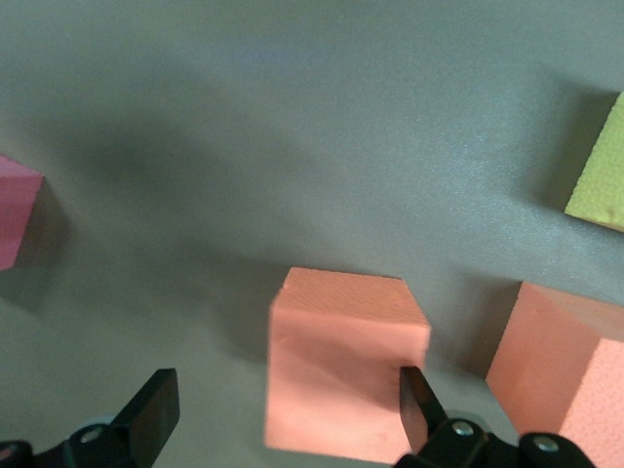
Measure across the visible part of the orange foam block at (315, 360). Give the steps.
Actual size ≈ 4.8 cm
Edge pixels: (269, 355), (398, 371)
Apparent size = sqrt((398 - 269)^2 + (371 - 355)^2) = 130 px
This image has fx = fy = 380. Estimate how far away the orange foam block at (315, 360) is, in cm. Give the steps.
Distance from the camera = focal length * actual size / apparent size = 380 * 4.8 / 130 = 14.0 cm
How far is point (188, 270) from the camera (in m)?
0.204
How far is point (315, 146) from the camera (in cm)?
18.6
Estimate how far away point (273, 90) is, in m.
0.183
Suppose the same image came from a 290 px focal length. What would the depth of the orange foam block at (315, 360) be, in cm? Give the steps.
Distance from the camera = focal length * actual size / apparent size = 290 * 4.8 / 130 = 10.7 cm
